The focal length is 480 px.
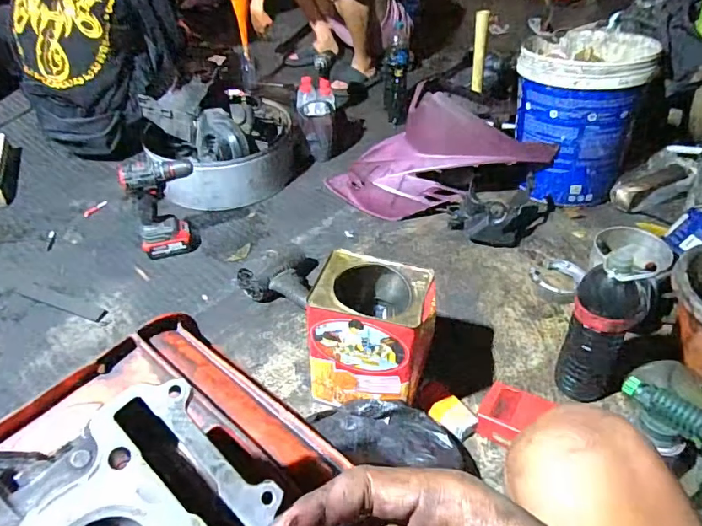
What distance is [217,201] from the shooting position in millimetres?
1309

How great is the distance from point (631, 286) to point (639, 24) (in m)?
0.91

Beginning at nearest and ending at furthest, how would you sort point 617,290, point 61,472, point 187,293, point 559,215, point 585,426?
1. point 61,472
2. point 585,426
3. point 617,290
4. point 187,293
5. point 559,215

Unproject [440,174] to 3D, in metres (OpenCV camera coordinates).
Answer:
(0.227, -0.223, 1.210)

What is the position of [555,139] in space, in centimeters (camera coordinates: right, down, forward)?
(48.5, -29.3, 113.3)

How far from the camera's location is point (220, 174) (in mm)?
1294

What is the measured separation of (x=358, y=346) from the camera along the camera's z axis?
0.71 m

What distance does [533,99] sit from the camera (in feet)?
3.73

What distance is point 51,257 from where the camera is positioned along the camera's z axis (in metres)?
1.18

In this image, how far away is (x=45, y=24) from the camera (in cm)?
123.8

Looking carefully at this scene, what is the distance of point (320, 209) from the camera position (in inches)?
51.93

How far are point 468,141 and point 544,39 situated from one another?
364 millimetres

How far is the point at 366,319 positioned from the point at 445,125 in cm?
66.0

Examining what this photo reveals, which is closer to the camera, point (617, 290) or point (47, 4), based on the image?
point (617, 290)

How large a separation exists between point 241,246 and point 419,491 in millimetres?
1066

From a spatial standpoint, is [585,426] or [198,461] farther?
[585,426]

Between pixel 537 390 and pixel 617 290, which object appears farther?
pixel 537 390

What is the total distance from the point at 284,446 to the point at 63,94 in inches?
52.93

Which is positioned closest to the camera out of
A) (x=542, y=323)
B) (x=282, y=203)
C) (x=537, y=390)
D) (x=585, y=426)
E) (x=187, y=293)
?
(x=585, y=426)

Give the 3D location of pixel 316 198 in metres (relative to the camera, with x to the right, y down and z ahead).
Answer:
(-0.096, -0.182, 1.348)

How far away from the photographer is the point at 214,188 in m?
1.30

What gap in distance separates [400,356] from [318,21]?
69.54 inches

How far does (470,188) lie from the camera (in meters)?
1.13
